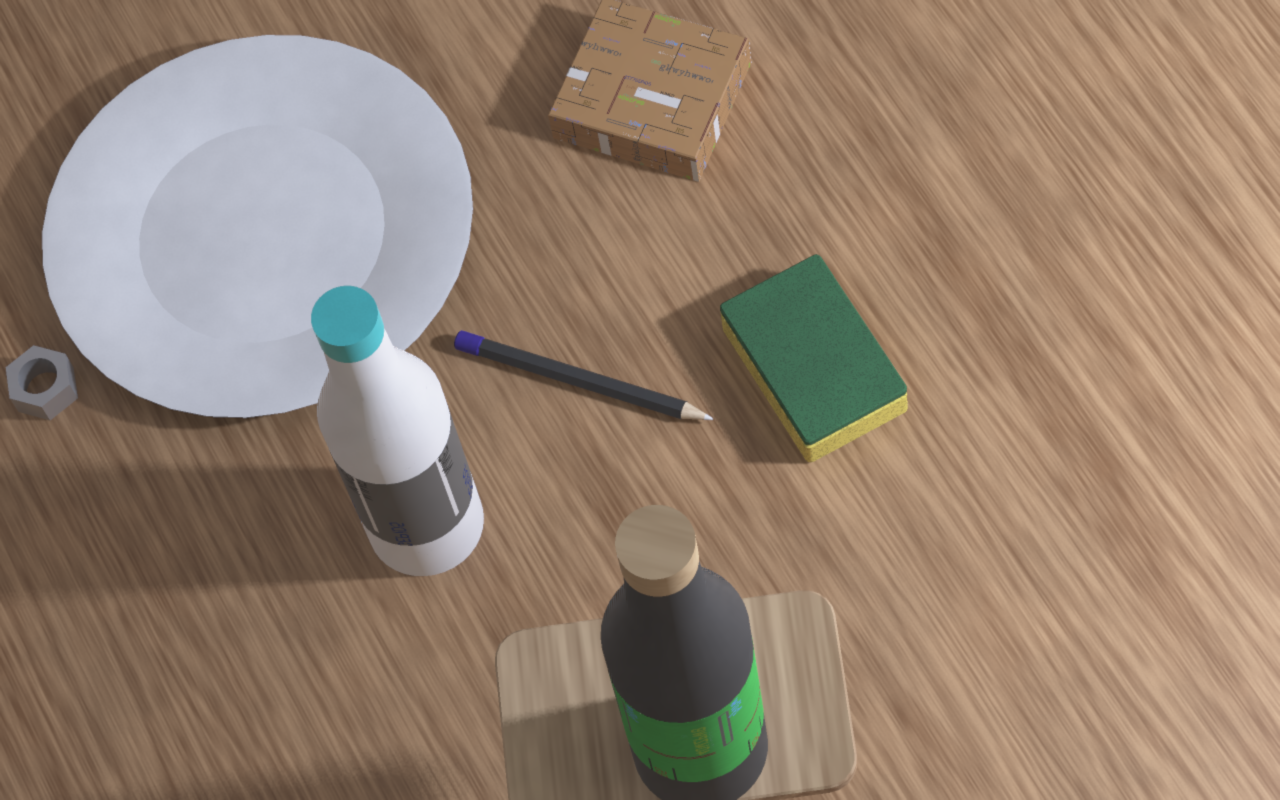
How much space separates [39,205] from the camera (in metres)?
1.616

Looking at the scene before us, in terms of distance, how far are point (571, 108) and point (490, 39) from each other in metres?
0.083

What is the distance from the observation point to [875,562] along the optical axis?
148.1cm

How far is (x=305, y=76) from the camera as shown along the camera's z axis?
1.622 meters

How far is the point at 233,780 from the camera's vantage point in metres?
1.462

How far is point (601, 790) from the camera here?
1299mm

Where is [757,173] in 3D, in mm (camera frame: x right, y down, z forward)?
(63, -121, 1584)

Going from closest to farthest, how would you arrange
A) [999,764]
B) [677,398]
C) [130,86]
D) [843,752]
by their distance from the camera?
[843,752] → [999,764] → [677,398] → [130,86]

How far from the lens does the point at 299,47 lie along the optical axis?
1626mm

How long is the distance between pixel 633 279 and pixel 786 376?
0.113 m

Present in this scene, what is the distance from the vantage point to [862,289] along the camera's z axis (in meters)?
1.548

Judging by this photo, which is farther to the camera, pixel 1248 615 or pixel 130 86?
pixel 130 86

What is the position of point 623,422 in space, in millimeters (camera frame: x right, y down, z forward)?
(-9, 12, 1527)

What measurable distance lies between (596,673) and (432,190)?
0.362 meters

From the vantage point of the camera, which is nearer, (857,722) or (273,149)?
(857,722)

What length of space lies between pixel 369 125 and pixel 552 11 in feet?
0.404

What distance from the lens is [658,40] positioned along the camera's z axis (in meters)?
1.595
